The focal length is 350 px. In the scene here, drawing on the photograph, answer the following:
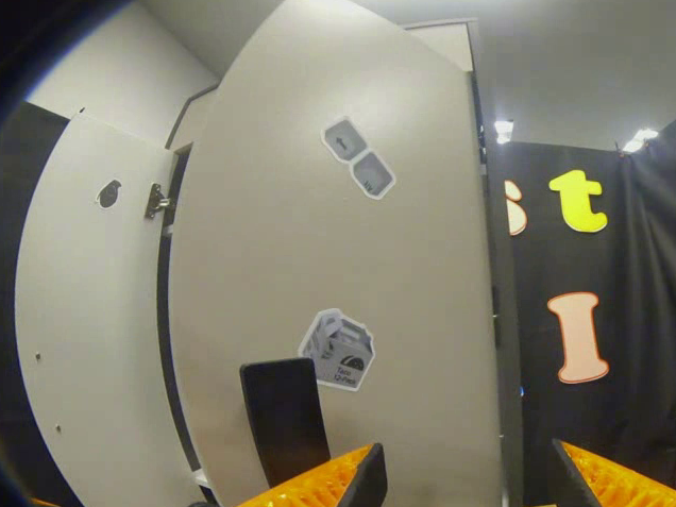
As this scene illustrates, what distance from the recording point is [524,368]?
777 mm

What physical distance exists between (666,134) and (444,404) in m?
1.204

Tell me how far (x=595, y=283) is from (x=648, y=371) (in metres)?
0.373

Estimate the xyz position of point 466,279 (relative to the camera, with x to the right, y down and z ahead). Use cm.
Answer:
(10.4, 2.3, 26.3)

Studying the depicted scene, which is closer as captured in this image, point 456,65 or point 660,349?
point 456,65

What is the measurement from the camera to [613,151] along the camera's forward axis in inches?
40.81

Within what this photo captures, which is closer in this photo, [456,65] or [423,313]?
[423,313]

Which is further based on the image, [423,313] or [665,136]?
[665,136]

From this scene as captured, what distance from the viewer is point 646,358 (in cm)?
65.2

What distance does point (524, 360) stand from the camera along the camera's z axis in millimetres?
785

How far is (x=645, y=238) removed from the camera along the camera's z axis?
0.788 metres

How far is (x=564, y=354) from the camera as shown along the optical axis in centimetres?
76.1

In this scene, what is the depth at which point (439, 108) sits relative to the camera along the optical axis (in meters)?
0.302

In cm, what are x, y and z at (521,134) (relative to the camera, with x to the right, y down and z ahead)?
(76.2, -65.4, 130.6)

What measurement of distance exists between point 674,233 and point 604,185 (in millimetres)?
384

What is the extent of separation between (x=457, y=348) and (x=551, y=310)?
77.6 centimetres

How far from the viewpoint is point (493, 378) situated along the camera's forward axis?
247mm

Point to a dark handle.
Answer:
(282, 427)
